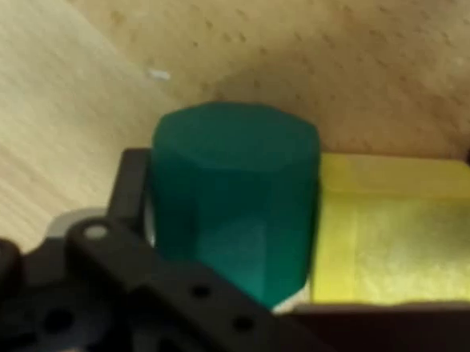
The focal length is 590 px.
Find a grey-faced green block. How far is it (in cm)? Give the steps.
Pixel: (235, 150)
Edges: (153, 198), (315, 209)
Apparent size = sqrt((315 - 153)^2 + (209 - 198)^2) = 162 px
True size ≈ 3.8 cm
Depth = focal length * true size / apparent size = 590 * 3.8 / 162 = 13.8 cm
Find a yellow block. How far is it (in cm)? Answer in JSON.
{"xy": [412, 212], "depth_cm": 13.1}
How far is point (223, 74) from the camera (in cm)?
15.9
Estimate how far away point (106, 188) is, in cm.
17.9
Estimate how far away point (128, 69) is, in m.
0.163
